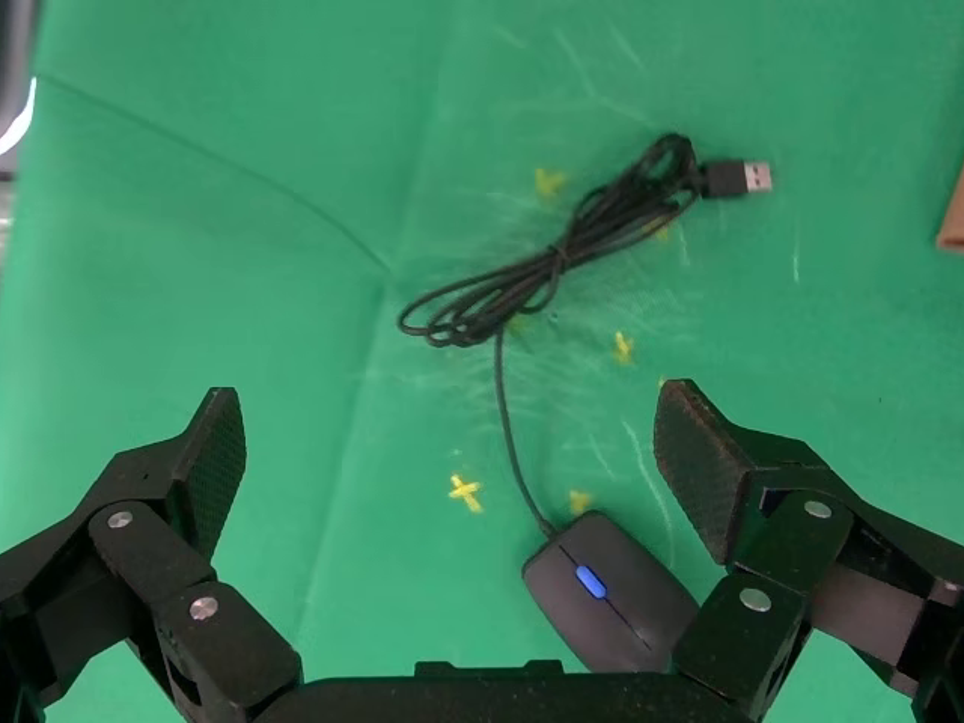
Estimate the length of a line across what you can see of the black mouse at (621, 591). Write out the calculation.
True size ≈ 5.8 cm
Edge pixels: (567, 642), (656, 560)
Size in pixels = √((656 - 567)² + (642 - 560)²) = 121 px
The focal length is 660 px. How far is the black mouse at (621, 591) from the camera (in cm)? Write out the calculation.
Depth = focal length · true size / size in pixels = 660 · 5.8 / 121 = 31.6 cm
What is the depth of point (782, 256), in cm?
30.5
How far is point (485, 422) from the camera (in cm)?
30.6
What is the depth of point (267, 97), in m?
0.26
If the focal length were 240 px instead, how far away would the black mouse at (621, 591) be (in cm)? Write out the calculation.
Depth = focal length · true size / size in pixels = 240 · 5.8 / 121 = 11.5 cm
